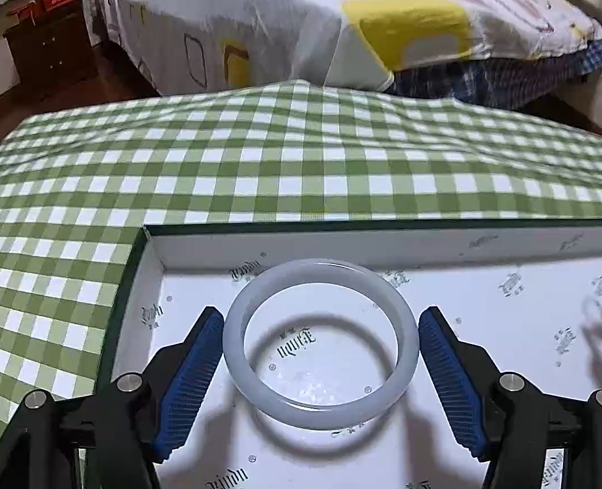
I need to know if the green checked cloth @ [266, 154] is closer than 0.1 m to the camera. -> no
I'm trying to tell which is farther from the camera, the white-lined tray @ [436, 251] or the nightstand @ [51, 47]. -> the nightstand
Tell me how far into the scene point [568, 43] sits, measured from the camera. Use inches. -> 25 in
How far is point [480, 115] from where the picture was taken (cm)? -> 33 cm
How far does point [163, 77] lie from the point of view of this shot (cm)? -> 85 cm
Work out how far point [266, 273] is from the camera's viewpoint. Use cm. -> 14 cm
